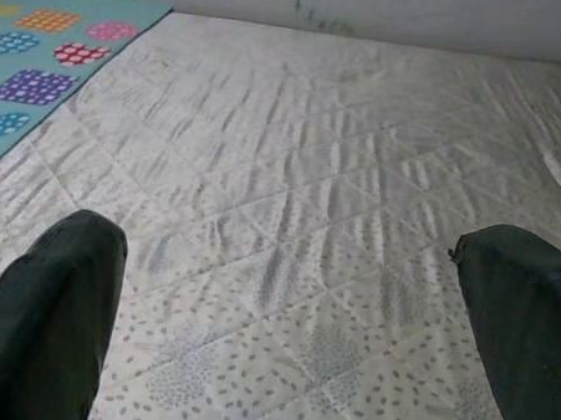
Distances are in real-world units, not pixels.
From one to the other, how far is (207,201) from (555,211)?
0.544 m

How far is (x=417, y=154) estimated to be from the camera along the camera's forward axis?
0.915m

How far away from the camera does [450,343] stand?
576 mm

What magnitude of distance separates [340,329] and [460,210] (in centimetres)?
33.1

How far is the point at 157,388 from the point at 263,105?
0.643m

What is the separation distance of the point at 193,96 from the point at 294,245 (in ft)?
1.504

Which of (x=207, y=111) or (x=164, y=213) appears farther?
(x=207, y=111)

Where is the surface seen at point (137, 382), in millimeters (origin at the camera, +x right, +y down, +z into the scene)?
(-140, 169, 488)

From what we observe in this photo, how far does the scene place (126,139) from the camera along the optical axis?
84.3 centimetres

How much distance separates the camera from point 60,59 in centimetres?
107.1

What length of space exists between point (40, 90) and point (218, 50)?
42.8 centimetres

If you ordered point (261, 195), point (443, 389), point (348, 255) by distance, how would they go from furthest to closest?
point (261, 195) → point (348, 255) → point (443, 389)

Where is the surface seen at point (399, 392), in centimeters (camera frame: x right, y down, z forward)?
(12.0, 18.4, 51.7)

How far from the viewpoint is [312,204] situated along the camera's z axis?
75.4 cm

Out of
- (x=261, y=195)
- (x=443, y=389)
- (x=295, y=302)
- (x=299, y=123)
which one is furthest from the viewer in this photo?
(x=299, y=123)

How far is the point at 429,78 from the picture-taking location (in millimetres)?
1213

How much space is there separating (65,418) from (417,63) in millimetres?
1323

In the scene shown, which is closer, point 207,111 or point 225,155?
point 225,155

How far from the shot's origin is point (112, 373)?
0.492 metres

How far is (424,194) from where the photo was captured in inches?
32.07

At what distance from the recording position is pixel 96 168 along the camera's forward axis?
0.768 m

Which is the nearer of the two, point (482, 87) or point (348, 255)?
point (348, 255)

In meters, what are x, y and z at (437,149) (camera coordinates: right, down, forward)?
(0.281, -0.108, 0.937)
